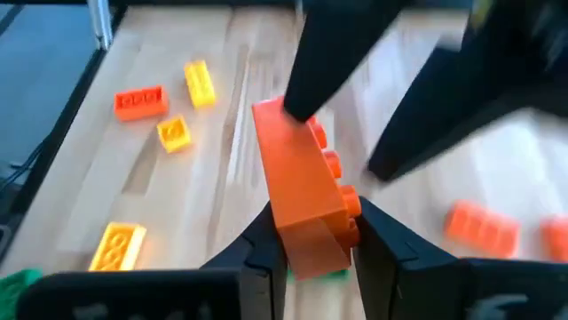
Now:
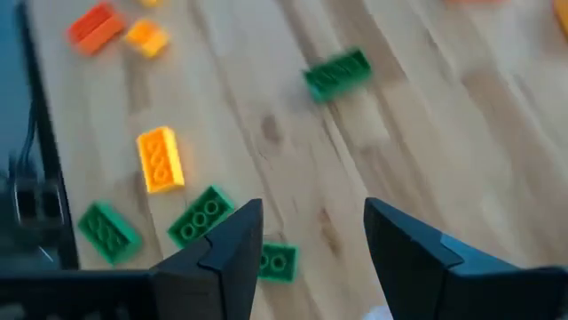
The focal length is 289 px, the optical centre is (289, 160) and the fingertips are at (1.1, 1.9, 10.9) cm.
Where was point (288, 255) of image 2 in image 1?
out of view
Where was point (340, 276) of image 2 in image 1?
out of view
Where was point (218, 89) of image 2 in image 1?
[208, 210]
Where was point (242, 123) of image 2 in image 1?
[211, 253]
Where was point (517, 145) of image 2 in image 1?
out of view
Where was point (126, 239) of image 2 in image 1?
out of view
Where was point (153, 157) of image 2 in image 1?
[110, 252]
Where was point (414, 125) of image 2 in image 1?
out of view
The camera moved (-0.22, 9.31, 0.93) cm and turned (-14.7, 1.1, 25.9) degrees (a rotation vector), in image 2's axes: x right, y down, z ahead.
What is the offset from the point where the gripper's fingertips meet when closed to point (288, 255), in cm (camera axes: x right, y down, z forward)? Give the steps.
In image 1: out of view, so can't triangulate
Estimated depth ≈ 26.1 cm
Right of the camera = (x - centre x) × depth / focal length = (288 - 289) × 26.1 / 289 = -0.1 cm
Down from the camera = (y - centre y) × depth / focal length = (255 - 160) × 26.1 / 289 = 8.6 cm
From the fingertips = (right, down, depth) - fingertips = (-0.1, 8.6, 26.1) - (1.1, 1.9, 10.9) = (-1.2, 6.7, 15.2) cm
Between the fingers? no
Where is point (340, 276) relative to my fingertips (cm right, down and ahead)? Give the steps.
In image 1: out of view, so can't triangulate
Estimated depth ≈ 27.0 cm
Right of the camera = (x - centre x) × depth / focal length = (340 - 289) × 27.0 / 289 = 4.8 cm
Down from the camera = (y - centre y) × depth / focal length = (276 - 160) × 27.0 / 289 = 10.8 cm
From the fingertips = (right, down, depth) - fingertips = (4.8, 10.8, 27.0) - (1.1, 1.9, 10.9) = (3.7, 8.9, 16.1) cm
Between the fingers? no
